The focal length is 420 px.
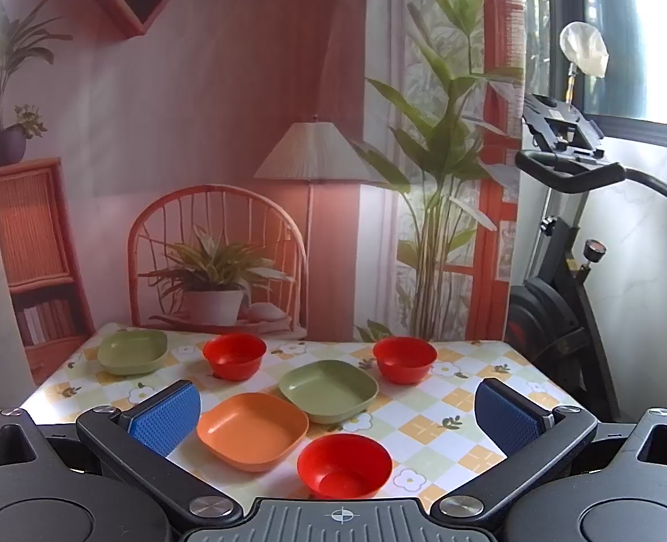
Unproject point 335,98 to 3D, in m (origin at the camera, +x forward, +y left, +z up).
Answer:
(0.830, -0.004, 0.358)

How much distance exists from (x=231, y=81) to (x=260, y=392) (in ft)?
1.982

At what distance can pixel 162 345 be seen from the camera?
0.803 metres

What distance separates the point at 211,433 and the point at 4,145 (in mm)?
781

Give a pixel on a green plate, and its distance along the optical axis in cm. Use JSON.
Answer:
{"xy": [329, 392], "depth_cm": 70.0}

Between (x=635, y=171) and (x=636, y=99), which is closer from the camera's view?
(x=635, y=171)

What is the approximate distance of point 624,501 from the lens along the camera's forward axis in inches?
1.90

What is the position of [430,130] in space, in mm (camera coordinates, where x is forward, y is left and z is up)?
(885, -212, 310)

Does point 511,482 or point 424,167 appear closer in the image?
point 511,482

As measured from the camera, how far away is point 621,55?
1115mm

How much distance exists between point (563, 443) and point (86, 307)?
3.527ft

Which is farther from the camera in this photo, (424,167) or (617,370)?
(617,370)

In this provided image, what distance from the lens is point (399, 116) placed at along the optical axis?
2.841ft

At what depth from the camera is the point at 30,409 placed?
586 mm

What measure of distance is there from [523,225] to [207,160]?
39.97 inches

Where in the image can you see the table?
(471,432)

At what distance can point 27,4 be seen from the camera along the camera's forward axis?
2.033 feet

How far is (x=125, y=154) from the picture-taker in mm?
796

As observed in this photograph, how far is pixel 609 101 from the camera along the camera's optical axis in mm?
1213
